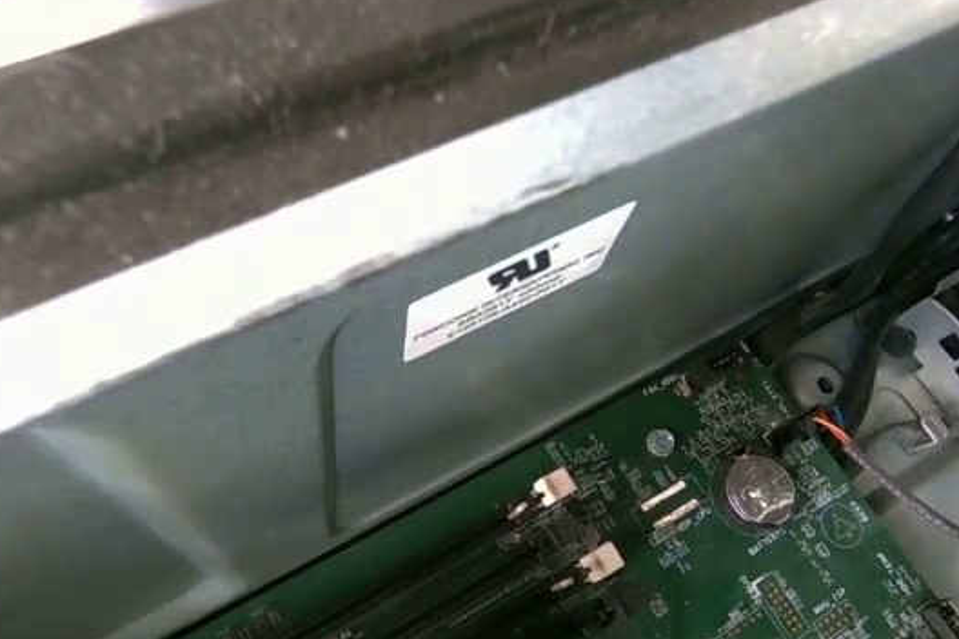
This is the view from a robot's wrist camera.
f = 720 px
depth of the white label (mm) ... 85
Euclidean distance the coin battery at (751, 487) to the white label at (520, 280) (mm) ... 135
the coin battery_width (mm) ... 21
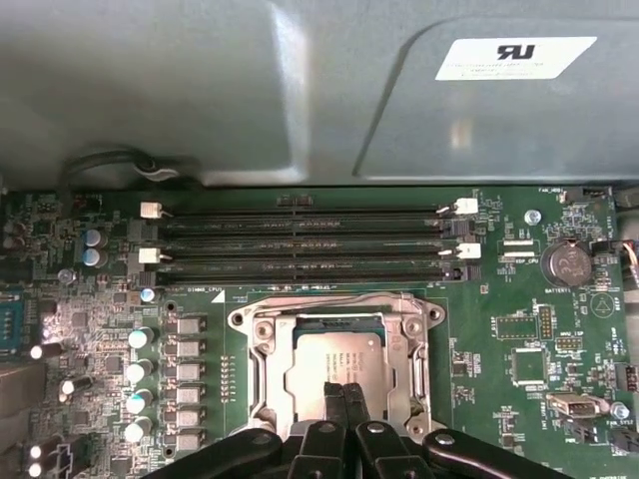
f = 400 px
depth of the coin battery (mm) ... 189
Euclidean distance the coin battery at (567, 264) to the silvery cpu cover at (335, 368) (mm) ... 122
